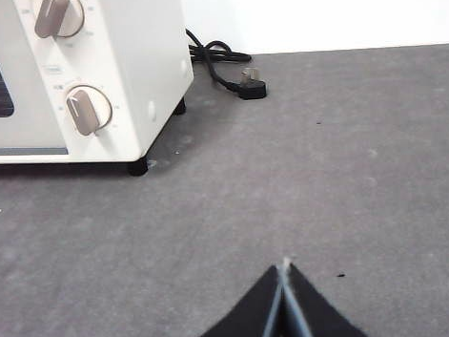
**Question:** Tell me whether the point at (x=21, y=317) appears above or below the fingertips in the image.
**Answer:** below

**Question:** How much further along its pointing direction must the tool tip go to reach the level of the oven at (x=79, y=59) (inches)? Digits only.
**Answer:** 8.8

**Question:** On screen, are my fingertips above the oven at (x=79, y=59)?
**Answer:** no

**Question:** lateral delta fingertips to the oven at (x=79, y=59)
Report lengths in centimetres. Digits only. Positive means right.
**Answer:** -15.5

